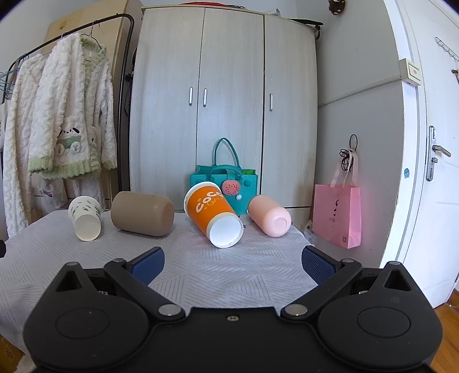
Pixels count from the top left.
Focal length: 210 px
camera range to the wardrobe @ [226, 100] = 1013mm
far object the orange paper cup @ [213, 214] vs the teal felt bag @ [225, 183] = the teal felt bag
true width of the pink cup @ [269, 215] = 56mm
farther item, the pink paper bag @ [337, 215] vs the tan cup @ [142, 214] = the pink paper bag
